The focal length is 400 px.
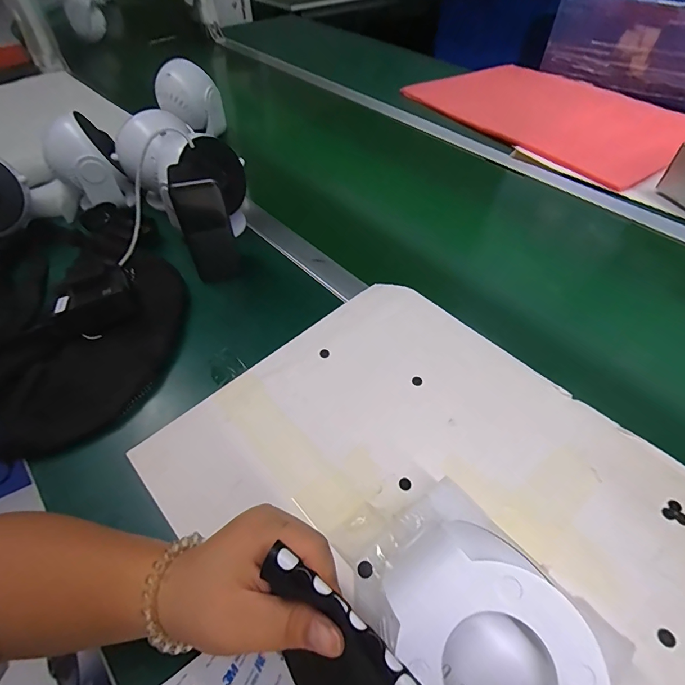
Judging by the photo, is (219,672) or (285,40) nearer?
(219,672)

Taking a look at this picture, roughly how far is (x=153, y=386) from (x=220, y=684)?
26.6 centimetres

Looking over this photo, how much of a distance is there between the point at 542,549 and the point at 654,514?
0.107 metres

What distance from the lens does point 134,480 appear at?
14.03 inches

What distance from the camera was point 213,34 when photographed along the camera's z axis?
115.0 cm

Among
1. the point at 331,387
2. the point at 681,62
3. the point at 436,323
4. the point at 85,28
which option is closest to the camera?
the point at 331,387

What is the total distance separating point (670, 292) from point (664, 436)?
1.184ft

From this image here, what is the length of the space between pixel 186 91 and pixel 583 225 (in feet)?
3.392

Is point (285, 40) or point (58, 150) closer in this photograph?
point (58, 150)

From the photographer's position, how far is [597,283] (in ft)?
3.619

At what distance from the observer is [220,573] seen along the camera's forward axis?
0.658ft

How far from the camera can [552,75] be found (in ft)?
3.280

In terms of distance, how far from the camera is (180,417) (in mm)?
384

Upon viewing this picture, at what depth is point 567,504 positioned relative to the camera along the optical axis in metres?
0.329

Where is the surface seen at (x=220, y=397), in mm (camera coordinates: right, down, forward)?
(-122, 55, 396)

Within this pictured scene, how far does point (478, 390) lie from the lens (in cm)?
40.3

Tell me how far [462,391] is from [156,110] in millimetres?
543

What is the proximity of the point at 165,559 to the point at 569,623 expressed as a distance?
0.683 ft

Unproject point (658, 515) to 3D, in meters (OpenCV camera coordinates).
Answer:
(0.258, 0.142, 0.325)

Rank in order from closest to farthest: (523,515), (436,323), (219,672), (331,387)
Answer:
(219,672)
(523,515)
(331,387)
(436,323)

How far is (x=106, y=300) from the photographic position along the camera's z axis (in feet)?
1.417

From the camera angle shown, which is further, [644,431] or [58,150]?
[644,431]

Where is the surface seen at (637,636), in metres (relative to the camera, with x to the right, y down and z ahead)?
(0.202, 0.202, 0.273)
